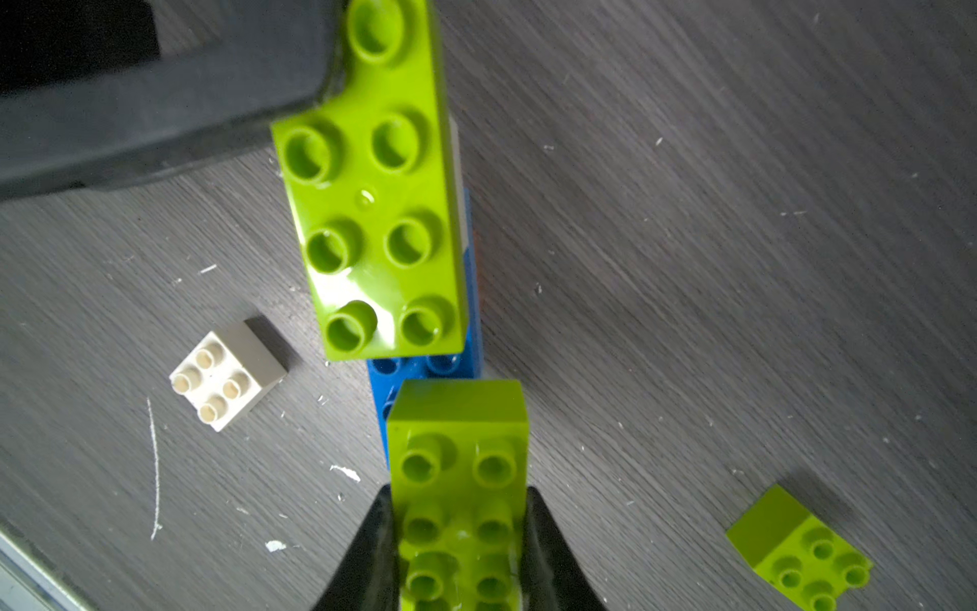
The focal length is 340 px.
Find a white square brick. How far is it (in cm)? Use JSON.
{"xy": [228, 378], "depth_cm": 14.3}
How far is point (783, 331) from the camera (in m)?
0.14
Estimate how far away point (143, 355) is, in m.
0.17
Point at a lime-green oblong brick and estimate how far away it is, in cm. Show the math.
Location: (461, 439)
Endpoints: (392, 495), (526, 495)
Apparent size = 526 − 392 = 134 px
True size ≈ 2.9 cm
Distance = focal length × true size ÷ apparent size = 340 × 2.9 ÷ 134 = 7.4 cm
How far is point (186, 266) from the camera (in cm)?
16.0
